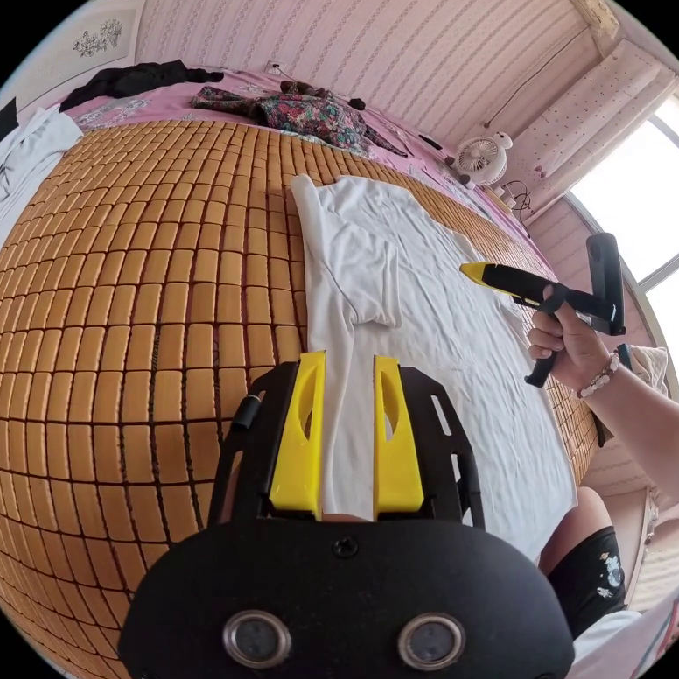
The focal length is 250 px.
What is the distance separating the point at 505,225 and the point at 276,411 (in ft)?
3.69

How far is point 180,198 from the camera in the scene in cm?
21.1

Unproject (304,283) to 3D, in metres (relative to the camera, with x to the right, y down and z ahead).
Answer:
(-0.033, -0.053, 0.231)

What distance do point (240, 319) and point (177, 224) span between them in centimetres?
12.7

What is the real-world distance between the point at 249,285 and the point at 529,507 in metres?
0.42

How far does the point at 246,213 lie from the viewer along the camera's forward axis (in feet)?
0.79

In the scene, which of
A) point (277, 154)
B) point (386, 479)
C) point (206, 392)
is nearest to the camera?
point (386, 479)

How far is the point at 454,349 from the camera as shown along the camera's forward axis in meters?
0.28

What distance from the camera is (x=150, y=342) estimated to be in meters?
0.15

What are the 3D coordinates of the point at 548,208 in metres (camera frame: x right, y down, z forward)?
(1.395, -0.918, 1.157)

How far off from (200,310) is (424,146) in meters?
1.22

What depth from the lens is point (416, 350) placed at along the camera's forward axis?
247 millimetres

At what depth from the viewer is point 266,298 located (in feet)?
0.67

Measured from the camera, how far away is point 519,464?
237 mm

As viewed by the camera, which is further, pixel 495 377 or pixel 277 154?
pixel 277 154

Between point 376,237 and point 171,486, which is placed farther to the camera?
point 376,237

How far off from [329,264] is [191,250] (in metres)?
0.14

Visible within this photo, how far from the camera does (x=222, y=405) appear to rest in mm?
150

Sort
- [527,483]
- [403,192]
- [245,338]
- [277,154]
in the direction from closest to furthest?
[245,338] → [527,483] → [277,154] → [403,192]

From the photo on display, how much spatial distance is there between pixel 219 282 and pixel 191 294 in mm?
26

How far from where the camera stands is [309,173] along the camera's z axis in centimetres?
34.2

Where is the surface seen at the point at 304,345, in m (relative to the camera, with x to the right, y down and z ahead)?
(-0.029, 0.004, 0.201)

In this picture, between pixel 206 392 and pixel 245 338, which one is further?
pixel 245 338
